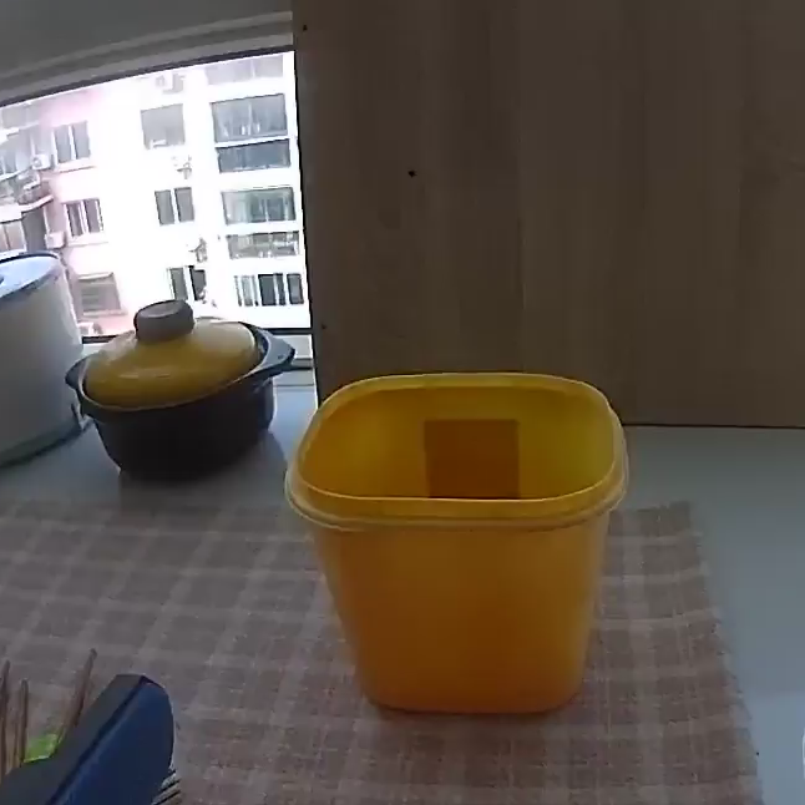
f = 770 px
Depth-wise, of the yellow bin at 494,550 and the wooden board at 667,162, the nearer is the yellow bin.
